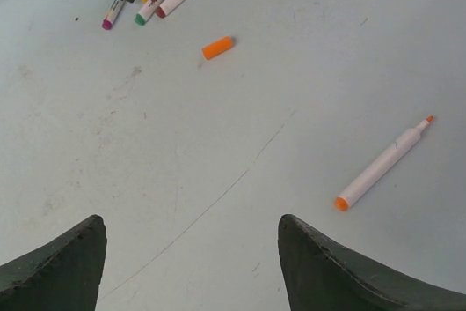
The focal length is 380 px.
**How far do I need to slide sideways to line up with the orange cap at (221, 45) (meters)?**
About 0.030 m right.

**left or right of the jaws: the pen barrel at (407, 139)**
Pretty sure it's right.

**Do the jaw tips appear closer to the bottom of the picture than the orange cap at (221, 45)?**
Yes.

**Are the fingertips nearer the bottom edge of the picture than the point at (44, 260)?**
No.

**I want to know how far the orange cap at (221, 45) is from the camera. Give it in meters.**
I'd say 0.387 m.

